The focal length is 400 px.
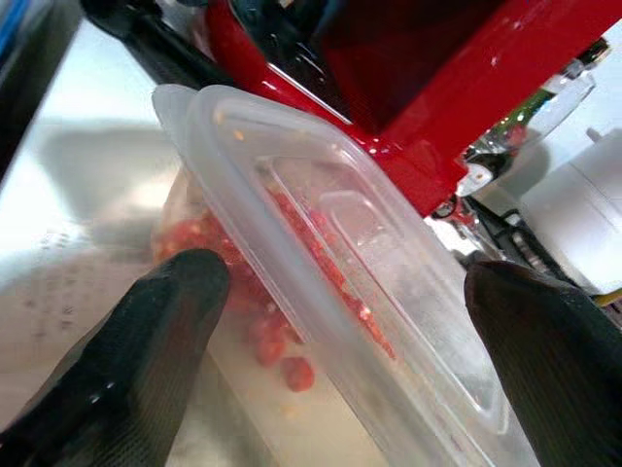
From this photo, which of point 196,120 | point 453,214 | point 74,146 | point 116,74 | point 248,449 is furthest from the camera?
point 453,214

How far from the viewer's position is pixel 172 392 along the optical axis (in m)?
0.069

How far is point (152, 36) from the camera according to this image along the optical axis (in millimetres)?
236

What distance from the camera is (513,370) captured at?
81mm

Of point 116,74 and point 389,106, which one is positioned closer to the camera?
point 116,74

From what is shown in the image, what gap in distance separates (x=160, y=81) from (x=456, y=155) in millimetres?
242

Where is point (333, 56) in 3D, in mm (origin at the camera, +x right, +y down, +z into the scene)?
(21, -180, 405)

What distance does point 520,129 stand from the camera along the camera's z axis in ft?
1.566

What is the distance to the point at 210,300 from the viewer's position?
0.281 ft

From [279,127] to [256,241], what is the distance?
0.091 meters

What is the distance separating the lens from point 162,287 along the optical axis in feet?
0.234

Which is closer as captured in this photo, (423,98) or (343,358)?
(343,358)

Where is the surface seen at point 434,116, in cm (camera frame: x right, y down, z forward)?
(9.5, -9.0, 30.7)

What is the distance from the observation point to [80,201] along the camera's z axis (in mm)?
151

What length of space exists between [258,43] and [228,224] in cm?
22.3

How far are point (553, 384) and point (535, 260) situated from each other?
57.1 centimetres

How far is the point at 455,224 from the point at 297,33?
0.898 ft

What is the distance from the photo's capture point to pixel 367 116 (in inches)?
13.08

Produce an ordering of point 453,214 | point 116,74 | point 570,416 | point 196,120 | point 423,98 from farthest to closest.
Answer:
point 453,214 > point 423,98 > point 116,74 > point 196,120 > point 570,416

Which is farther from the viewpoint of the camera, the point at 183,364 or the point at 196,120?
the point at 196,120

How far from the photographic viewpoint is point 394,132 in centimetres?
31.5

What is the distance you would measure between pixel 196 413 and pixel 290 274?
0.240 feet

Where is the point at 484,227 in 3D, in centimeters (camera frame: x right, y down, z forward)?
(23.8, -0.7, 54.7)
